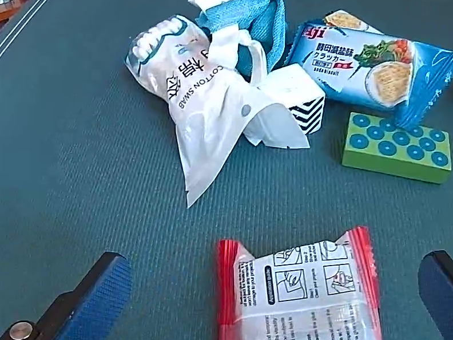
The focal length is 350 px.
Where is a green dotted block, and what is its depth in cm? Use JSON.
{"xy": [398, 148], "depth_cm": 18.1}
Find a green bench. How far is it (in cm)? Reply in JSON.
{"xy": [46, 237], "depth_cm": 16.1}
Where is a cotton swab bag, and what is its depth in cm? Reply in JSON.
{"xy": [195, 94], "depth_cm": 17.0}
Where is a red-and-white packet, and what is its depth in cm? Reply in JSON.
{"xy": [301, 314], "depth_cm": 11.8}
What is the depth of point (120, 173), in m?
0.19
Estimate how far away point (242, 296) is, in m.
0.12
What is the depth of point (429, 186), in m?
0.18
